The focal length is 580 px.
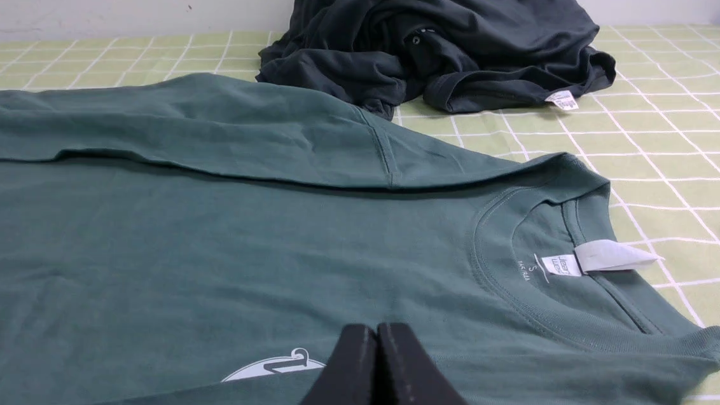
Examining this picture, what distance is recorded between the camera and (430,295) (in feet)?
1.08

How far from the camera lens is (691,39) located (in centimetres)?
68.6

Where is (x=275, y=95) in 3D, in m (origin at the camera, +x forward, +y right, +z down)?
(0.477, -0.069, -0.088)

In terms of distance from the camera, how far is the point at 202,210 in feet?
1.33

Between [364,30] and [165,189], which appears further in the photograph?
[364,30]

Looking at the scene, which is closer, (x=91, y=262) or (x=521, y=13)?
(x=91, y=262)

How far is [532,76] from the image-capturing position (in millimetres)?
539

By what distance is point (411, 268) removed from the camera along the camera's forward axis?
1.151 ft

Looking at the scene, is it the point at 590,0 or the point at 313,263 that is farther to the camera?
the point at 590,0

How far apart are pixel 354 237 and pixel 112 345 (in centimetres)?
15.6

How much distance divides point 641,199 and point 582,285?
115mm

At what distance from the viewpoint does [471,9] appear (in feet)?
1.80

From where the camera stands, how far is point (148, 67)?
1.952ft

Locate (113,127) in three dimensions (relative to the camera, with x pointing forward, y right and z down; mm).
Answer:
(457, -194, -59)

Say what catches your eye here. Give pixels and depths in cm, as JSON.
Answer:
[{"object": "white neck label", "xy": [607, 256], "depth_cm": 35.5}]

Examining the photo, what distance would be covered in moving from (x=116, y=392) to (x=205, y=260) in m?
0.10

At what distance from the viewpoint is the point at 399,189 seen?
0.42m

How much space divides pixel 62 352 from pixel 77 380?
0.078 feet
